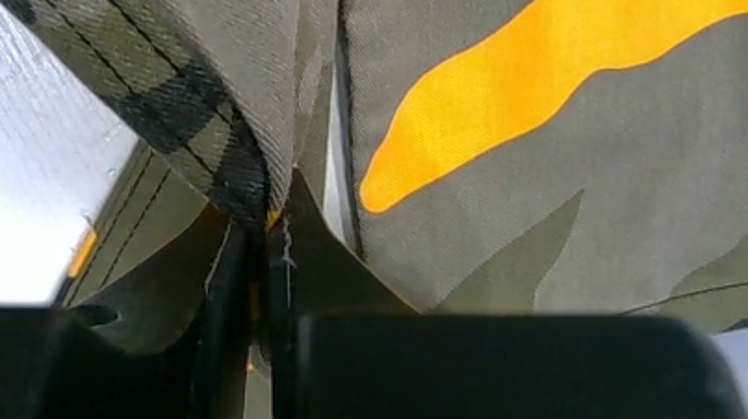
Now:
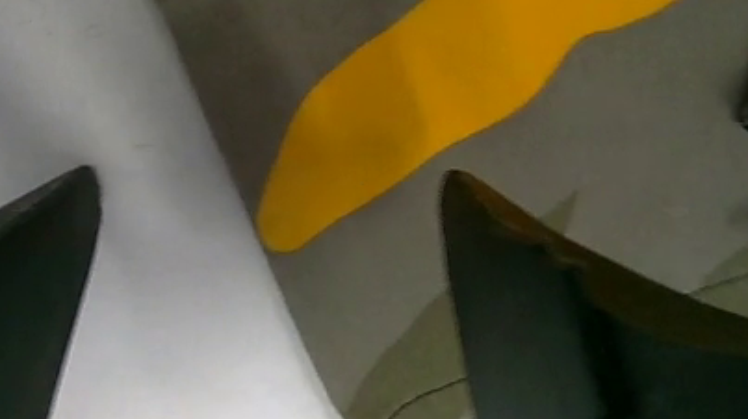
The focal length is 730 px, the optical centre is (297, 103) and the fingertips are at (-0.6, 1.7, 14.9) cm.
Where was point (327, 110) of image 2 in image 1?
[421, 104]
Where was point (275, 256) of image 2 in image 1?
[368, 216]
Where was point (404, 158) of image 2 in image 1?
[465, 149]
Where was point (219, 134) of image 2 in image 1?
[348, 113]
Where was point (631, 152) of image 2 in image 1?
[626, 166]
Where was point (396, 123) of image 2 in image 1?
[464, 120]
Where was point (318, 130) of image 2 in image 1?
[412, 119]
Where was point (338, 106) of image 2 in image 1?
[428, 102]
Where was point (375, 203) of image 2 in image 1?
[440, 182]
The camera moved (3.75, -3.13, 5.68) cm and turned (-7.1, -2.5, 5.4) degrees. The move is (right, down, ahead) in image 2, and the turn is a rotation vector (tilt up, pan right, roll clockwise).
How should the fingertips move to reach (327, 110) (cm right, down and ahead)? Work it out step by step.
In image 1: (421, 104)
Lens distortion: small
With the camera's turn undone = (421, 104) rotated by (7.1, 2.5, -5.4) degrees = (450, -1)
Disparity in x = 450 − 327 = 123 px
Pixels from centre = 450 − 297 = 153 px
Depth = (focal length × move right − pixels from centre × move ahead) ÷ disparity = (730 × 3.75 − 153 × 5.68) ÷ 123 = (2737.5 − 869.04) ÷ 123 = 1868.46 ÷ 123 = 15.2 cm
Right of the camera = (x − centre x) × depth ÷ focal length = (327 − 297) × 15.2 ÷ 730 = 0.6 cm
Down from the camera = (y − centre y) × depth ÷ focal length = (110 − 103) × 15.2 ÷ 730 = 0.1 cm
From the fingertips = (right, down, depth) − fingertips = (0.6, 0.1, 15.2) − (-0.6, 1.7, 14.9) = (1.2, -1.6, 0.3) cm
Would the fingertips close on that exact spot? maybe
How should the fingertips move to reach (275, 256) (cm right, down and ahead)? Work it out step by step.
In image 1: (368, 216)
Lens distortion: small
With the camera's turn undone = (368, 216) rotated by (7.1, 2.5, -5.4) degrees = (405, 117)
Disparity in y = 117 − 256 = -139 px
Pixels from centre = 117 − 103 = 14 px
Depth = (focal length × move down − pixels from centre × move ahead) ÷ disparity = (730 × (-3.13) − 14 × 5.68) ÷ (-139) = (-2284.9 − 79.52) ÷ (-139) = -2364.42 ÷ (-139) = 17.0 cm
Right of the camera = (x − centre x) × depth ÷ focal length = (275 − 297) × 17.0 ÷ 730 = -0.5 cm
Down from the camera = (y − centre y) × depth ÷ focal length = (256 − 103) × 17.0 ÷ 730 = 3.6 cm
From the fingertips = (right, down, depth) − fingertips = (-0.5, 3.6, 17.0) − (-0.6, 1.7, 14.9) = (0.1, 1.9, 2.1) cm
Would the fingertips close on that exact spot? no
